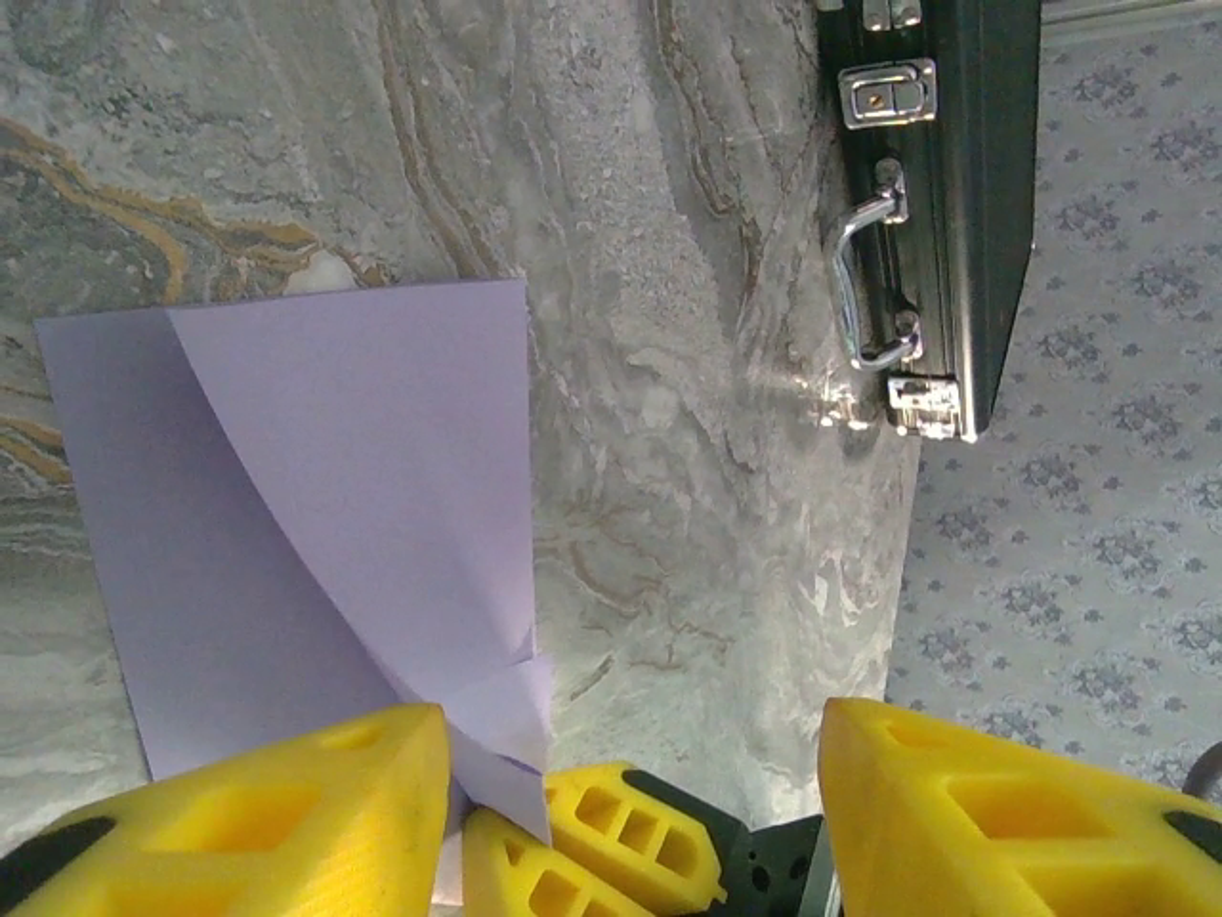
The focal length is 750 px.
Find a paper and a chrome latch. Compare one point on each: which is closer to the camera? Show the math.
Paper: at (302, 467), depth: about 14.5 cm
Chrome latch: at (892, 94), depth: about 32.3 cm
Depths: 14.5 < 32.3
Closer: paper
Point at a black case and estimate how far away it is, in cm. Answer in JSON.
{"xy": [948, 266], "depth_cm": 38.7}
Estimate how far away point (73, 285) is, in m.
0.109
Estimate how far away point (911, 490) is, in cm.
62.5
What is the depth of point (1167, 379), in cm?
60.9
